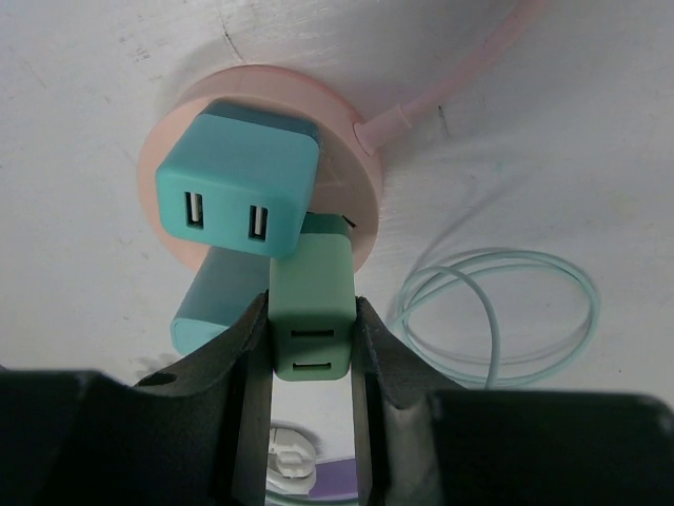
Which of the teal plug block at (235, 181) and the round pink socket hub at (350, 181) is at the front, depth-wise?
The teal plug block
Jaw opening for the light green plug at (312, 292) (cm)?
Around 2.5 centimeters
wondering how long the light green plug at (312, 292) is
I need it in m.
Around 0.055 meters
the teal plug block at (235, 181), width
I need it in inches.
Around 1.6 inches
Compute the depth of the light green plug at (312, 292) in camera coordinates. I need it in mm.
Around 122 millimeters
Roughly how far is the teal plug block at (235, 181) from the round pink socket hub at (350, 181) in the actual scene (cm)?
Around 5.5 centimeters
